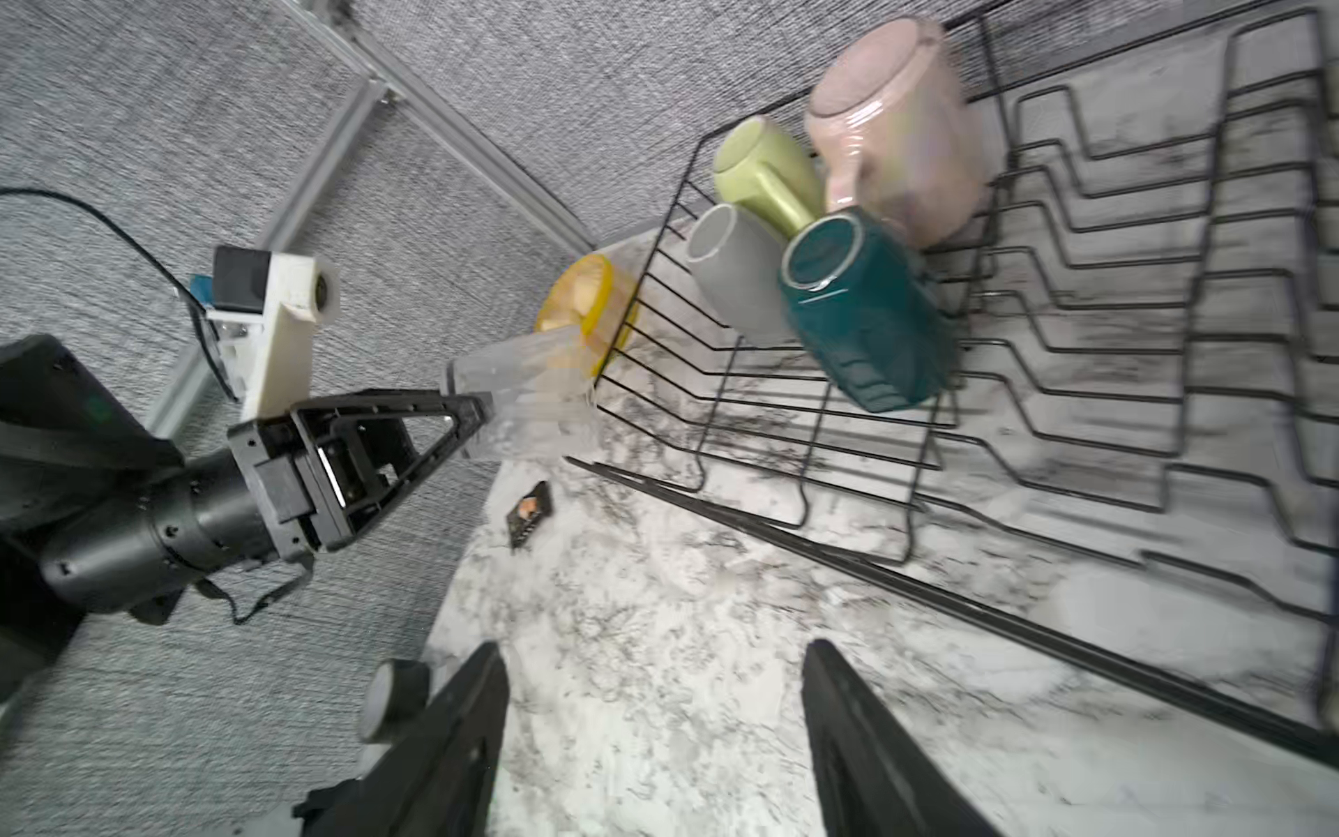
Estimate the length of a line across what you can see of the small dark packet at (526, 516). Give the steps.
Real size ≈ 8.2 cm
Edges: (509, 536), (550, 490)
Size in pixels = √((550 - 509)² + (536 - 490)²) = 62 px
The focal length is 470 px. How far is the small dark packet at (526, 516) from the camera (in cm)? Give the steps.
Depth = focal length × real size / size in pixels = 470 × 8.2 / 62 = 62.2 cm
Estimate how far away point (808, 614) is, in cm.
33.0
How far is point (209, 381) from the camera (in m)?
0.594
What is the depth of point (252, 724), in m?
0.640
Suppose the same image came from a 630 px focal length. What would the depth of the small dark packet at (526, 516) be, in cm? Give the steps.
Depth = focal length × real size / size in pixels = 630 × 8.2 / 62 = 83.3 cm
